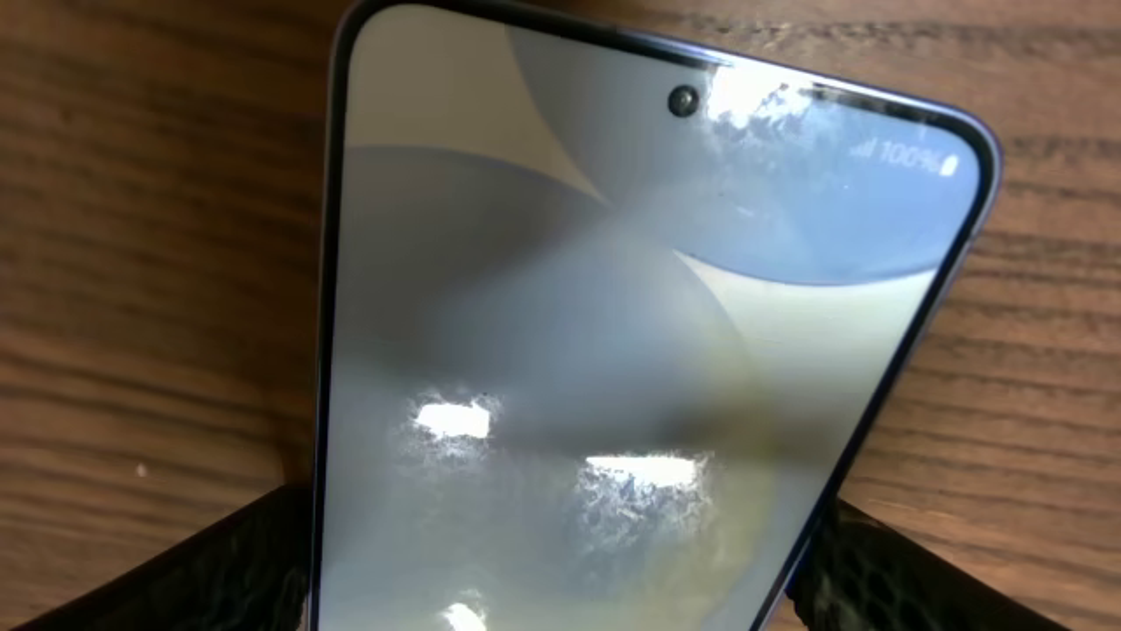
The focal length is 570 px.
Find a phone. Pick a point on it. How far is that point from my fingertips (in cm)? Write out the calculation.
Where the fingertips would meet: at (556, 518), depth ≈ 9.5 cm
Phone: at (652, 226), depth ≈ 6.6 cm
Ahead = object depth − fingertip depth = 6.6 − 9.5 = -2.9 cm
Right of the fingertips ≈ 1.1 cm
Down from the fingertips ≈ -4.4 cm
Distance = √(ahead² + right² + down²) = √((-2.9)² + 1.1² + (-4.4)²) = 5.4 cm
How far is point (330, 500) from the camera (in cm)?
8.5
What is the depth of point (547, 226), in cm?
6.6
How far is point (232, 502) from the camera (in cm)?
9.9
